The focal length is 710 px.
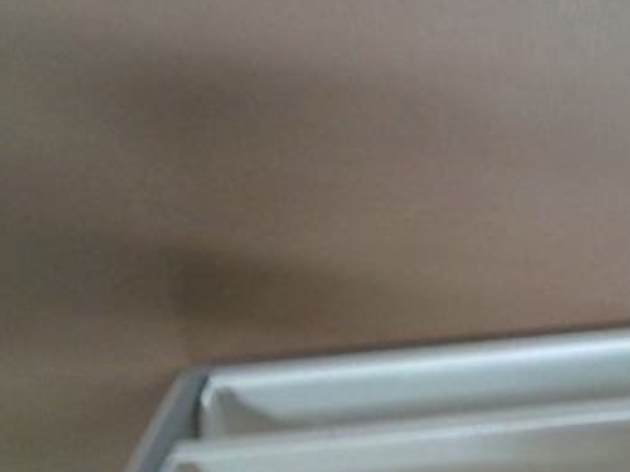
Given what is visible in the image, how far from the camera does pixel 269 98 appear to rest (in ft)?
1.079

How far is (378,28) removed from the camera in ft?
1.032

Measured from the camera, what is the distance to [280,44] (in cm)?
32.1

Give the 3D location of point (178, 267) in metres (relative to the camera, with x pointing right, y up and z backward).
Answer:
(-0.067, -0.016, -0.360)

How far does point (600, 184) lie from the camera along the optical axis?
32.9 cm

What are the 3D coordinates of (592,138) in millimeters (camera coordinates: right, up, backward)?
(130, 46, -322)

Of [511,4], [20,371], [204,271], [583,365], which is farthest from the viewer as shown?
[20,371]

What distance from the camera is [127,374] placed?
15.06 inches

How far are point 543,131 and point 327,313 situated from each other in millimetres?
139

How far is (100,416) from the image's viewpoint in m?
0.393

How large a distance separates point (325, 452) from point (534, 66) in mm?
193

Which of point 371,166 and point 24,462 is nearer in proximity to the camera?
point 371,166

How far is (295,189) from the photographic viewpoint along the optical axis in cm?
34.2

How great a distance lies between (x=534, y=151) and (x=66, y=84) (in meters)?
0.215

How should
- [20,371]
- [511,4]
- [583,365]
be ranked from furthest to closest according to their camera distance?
1. [20,371]
2. [583,365]
3. [511,4]

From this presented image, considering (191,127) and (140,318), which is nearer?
(191,127)

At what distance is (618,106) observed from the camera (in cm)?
31.6

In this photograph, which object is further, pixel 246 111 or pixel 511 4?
pixel 246 111

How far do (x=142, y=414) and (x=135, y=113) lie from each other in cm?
16.3

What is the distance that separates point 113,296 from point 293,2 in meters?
0.169

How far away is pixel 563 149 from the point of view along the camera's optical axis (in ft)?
1.065

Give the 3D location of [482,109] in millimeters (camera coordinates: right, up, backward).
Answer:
(77, 58, -322)

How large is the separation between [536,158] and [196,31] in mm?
163
